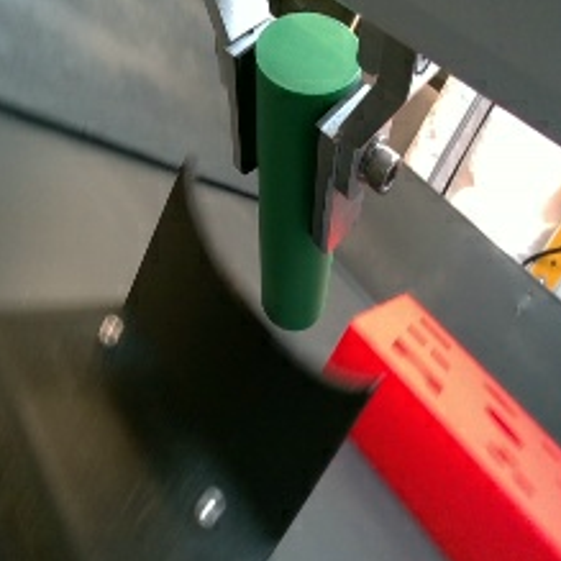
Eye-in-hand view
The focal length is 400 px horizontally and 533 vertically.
depth of the surface at (206, 149)
No need to be exact. -> 465 mm.
Could you estimate how far the surface at (221, 382) is from the camera? No need to be exact. -> 179 mm.
Which is more close to camera, the surface at (513, 326) or the surface at (188, 457)? -> The surface at (188, 457).
Is the surface at (283, 429) in excess of 67 mm from the lens? (yes/no) -> Yes.
